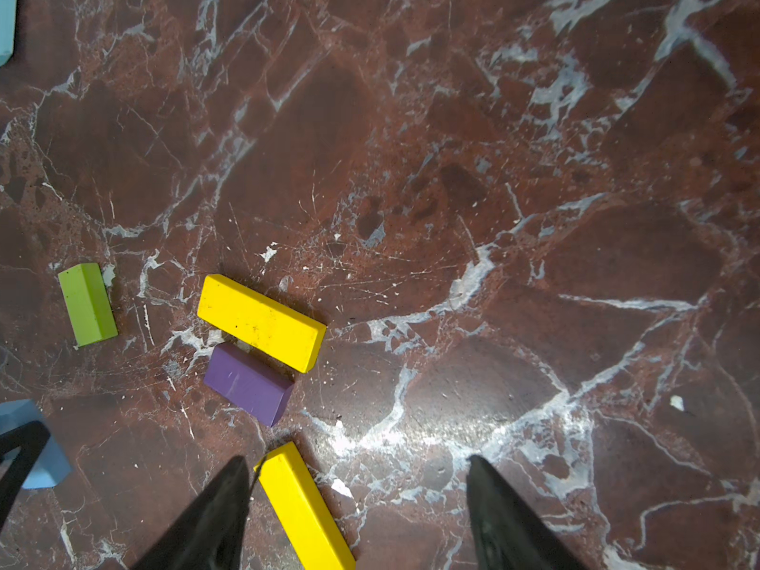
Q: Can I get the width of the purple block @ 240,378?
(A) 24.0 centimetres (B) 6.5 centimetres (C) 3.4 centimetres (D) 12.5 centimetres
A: (C) 3.4 centimetres
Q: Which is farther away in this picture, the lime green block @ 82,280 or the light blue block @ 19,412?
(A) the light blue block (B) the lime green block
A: (B) the lime green block
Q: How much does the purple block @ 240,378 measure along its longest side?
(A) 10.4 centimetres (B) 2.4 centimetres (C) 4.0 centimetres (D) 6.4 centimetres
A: (D) 6.4 centimetres
